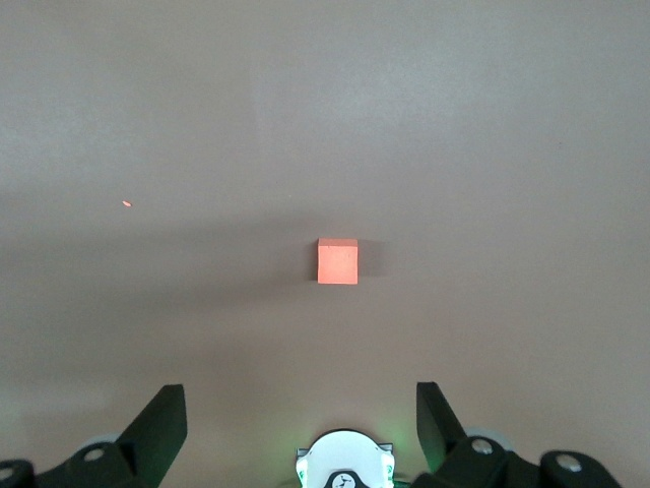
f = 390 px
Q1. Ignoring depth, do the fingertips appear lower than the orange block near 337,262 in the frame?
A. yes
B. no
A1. A. yes

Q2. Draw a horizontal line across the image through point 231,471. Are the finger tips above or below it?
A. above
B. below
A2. A. above

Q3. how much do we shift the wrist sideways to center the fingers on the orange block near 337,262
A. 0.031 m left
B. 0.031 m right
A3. B. 0.031 m right

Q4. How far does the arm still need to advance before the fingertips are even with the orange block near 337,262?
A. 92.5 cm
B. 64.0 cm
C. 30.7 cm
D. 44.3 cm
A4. D. 44.3 cm

